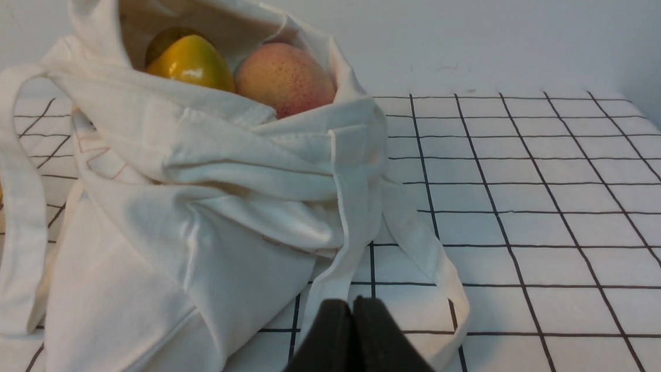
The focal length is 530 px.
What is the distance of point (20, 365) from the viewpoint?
29.5 centimetres

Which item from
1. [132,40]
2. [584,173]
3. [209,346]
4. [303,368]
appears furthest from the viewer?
[584,173]

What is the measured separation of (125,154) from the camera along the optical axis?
0.252m

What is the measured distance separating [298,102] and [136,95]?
106mm

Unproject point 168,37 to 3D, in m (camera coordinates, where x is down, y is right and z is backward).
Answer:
(-0.090, -0.098, -0.326)

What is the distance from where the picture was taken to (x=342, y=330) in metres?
0.097

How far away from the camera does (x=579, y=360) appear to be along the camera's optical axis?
0.298 metres

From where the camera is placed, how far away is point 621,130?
20.57 inches

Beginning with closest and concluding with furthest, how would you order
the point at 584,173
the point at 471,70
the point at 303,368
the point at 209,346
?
the point at 303,368
the point at 209,346
the point at 584,173
the point at 471,70

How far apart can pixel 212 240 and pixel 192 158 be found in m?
0.041

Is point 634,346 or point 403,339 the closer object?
point 403,339

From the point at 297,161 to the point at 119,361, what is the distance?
123mm

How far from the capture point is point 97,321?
24.2cm

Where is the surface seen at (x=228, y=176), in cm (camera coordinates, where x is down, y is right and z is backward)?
(-0.5, -4.9, -25.4)

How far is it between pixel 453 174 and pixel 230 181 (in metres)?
0.255

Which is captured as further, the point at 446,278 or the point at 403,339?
the point at 446,278

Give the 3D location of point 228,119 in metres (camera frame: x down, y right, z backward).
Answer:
(-0.033, -0.051, -0.266)

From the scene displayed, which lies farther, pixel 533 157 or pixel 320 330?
pixel 533 157

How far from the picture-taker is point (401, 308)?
13.02 inches

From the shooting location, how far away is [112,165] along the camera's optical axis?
0.265m

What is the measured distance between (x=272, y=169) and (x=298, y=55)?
11.1 cm

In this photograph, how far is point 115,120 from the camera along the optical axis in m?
0.253

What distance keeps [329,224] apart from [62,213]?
22.5 centimetres
